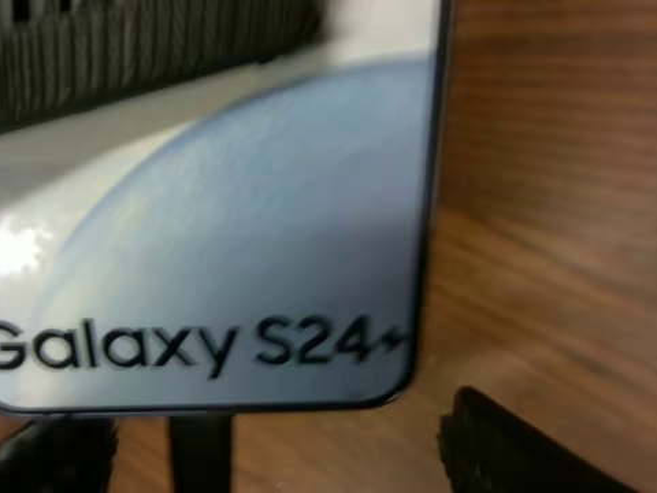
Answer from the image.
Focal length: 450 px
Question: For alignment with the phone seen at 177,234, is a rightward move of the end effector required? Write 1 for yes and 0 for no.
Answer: 0

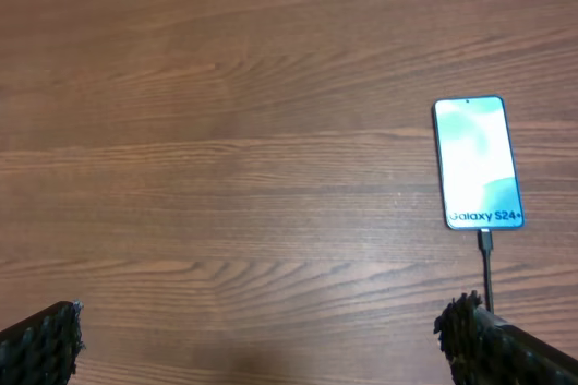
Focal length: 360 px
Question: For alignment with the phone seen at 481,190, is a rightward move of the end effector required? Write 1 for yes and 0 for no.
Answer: 1

